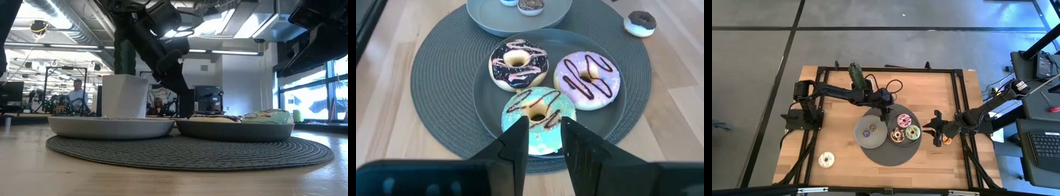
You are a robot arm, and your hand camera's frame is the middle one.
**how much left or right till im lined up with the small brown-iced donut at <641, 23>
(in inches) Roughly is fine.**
Right by 7in

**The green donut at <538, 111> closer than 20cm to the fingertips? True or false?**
True

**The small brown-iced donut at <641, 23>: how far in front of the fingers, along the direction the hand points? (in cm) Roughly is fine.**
21cm

